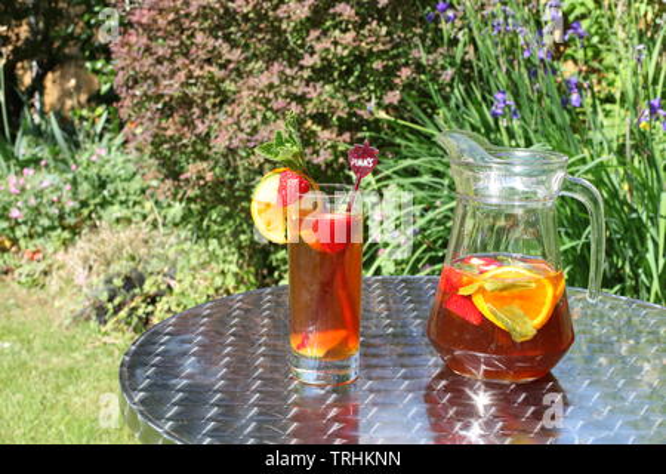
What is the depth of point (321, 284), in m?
1.193
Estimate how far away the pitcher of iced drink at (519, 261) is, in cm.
121.9
